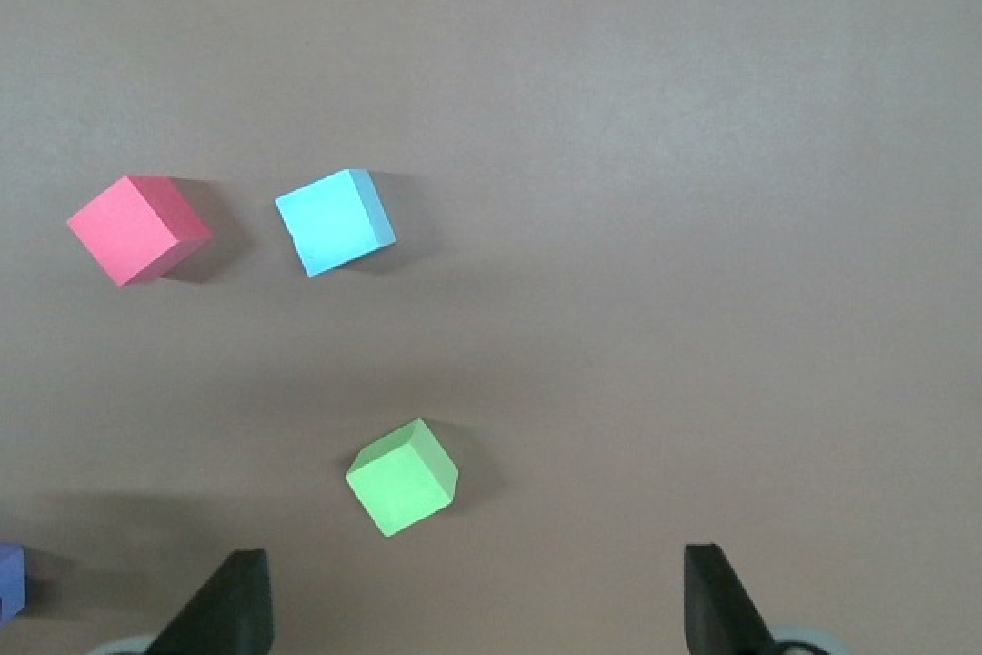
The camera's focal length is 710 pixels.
<question>Answer with one object name: which is closer to the gripper's fingertips, the pink block at pixel 140,224 or the green block at pixel 402,477? Return JSON.</question>
<answer>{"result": "green block"}</answer>
<question>Which way must the pink block at pixel 140,224 move to reach the light blue block at pixel 333,219, left or right? Return JSON.</question>
<answer>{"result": "right"}</answer>
<question>Considering only the image's vertical axis, to reach the green block at pixel 402,477, which way does the light blue block at pixel 333,219 need to move? Return JSON.</question>
<answer>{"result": "down"}</answer>
<question>Can you tell me whether moving the gripper 0.53 m forward would bring its fingertips beyond the light blue block at pixel 333,219? Return JSON.</question>
<answer>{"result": true}</answer>
